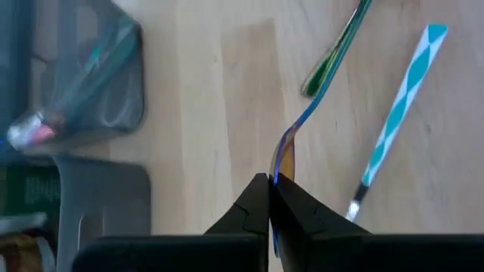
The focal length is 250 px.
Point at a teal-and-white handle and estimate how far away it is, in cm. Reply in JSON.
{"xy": [434, 34], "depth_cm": 13.8}
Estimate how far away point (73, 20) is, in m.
0.288
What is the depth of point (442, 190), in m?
0.137
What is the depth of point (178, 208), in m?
0.211
